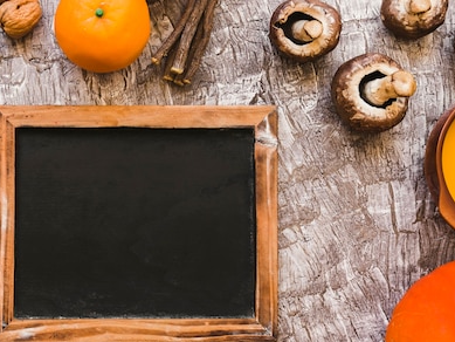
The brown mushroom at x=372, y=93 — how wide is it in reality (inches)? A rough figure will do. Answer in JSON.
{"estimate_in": 2}
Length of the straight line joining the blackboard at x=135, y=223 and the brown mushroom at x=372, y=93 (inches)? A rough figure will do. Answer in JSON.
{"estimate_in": 8}
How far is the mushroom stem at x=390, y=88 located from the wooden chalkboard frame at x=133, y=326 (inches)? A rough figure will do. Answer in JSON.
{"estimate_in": 10}
